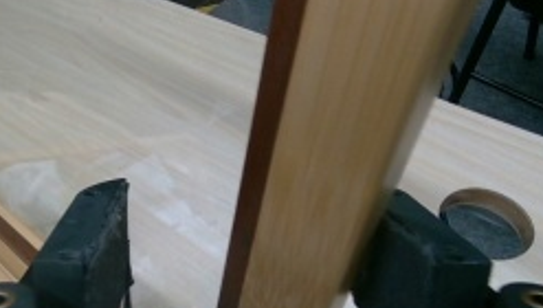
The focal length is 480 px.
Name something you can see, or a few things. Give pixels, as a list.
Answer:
- rail (328, 139)

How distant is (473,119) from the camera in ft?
1.169

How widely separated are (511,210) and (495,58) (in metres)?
1.220

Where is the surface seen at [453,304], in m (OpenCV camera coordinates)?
(0.026, 0.022, 0.073)

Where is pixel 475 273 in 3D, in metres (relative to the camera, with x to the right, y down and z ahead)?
(0.029, 0.017, 0.072)

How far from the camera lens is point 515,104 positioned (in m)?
1.273

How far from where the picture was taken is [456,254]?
73 millimetres

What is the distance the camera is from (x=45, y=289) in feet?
0.210

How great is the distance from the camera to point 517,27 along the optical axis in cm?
149.0

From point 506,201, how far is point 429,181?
4.4 centimetres

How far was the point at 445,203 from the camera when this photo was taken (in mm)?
310

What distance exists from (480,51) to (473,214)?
80.5 cm

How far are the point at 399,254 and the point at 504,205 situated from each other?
26.1cm

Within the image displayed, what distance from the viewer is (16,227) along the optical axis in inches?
7.26

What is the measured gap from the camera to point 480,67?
1.385 metres
